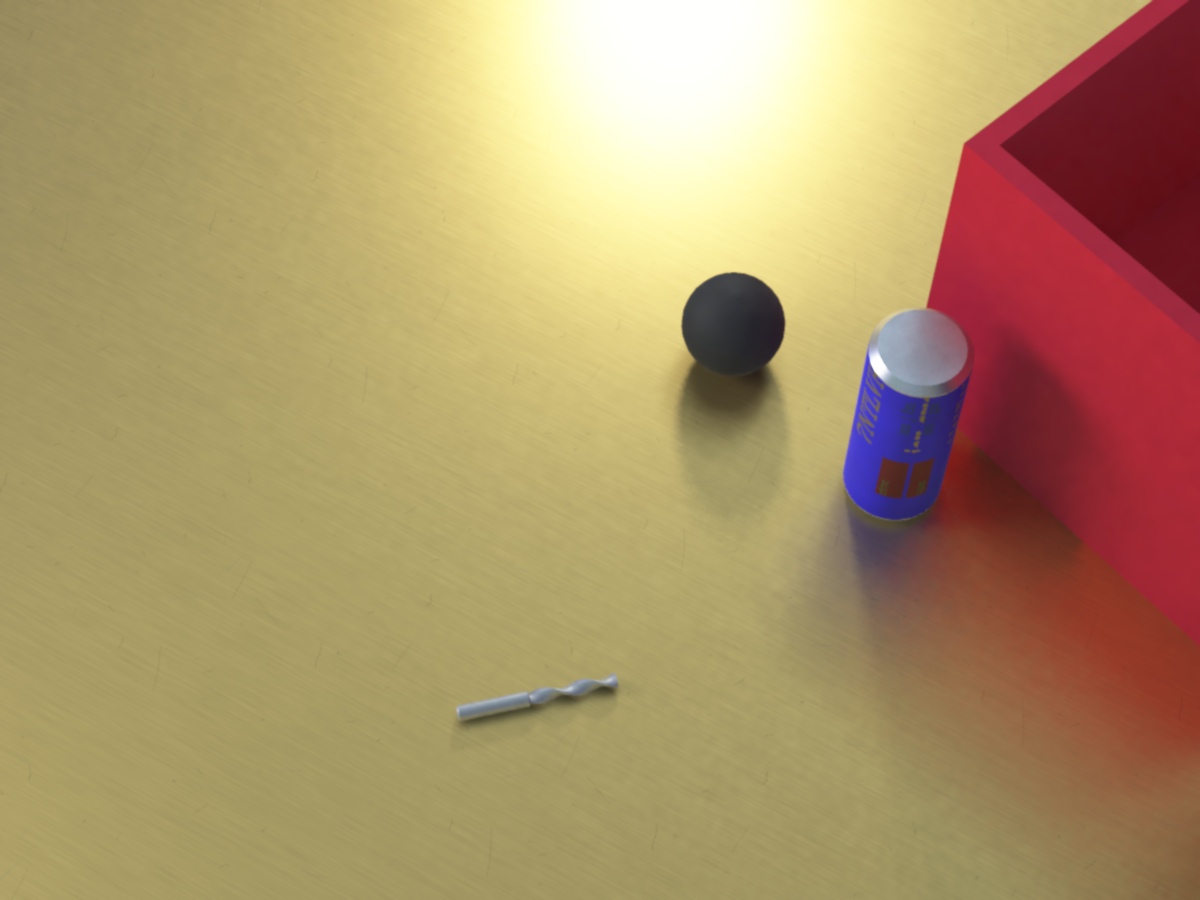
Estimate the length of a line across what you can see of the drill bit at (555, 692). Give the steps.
Real span: about 8.3 cm
Endpoints: (457, 713), (616, 680)
Span in pixels = sqrt((616 - 457)^2 + (713 - 680)^2) = 162 px
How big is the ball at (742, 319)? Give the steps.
Real span: about 5.5 cm
Endpoints: (687, 347), (779, 301)
Span in pixels = sqrt((779 - 687)^2 + (347 - 301)^2) = 103 px
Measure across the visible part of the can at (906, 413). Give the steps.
Real span: about 5.2 cm
Endpoints: (857, 401), (956, 426)
Span in pixels = sqrt((956 - 857)^2 + (426 - 401)^2) = 102 px
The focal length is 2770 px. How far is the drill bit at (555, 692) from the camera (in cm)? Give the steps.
Depth = focal length * real span / span in pixels = 2770 * 8.3 / 162 = 141.9 cm
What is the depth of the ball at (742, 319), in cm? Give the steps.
Depth = focal length * real span / span in pixels = 2770 * 5.5 / 103 = 147.9 cm
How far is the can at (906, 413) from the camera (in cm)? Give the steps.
Depth = focal length * real span / span in pixels = 2770 * 5.2 / 102 = 141.2 cm
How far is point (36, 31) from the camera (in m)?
1.639
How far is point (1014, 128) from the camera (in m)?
1.345
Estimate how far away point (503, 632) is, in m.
1.445
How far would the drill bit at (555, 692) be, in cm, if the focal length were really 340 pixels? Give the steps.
Depth = focal length * real span / span in pixels = 340 * 8.3 / 162 = 17.4 cm
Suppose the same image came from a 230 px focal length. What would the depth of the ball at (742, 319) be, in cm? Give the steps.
Depth = focal length * real span / span in pixels = 230 * 5.5 / 103 = 12.3 cm
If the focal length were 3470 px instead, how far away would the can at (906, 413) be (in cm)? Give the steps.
Depth = focal length * real span / span in pixels = 3470 * 5.2 / 102 = 176.9 cm
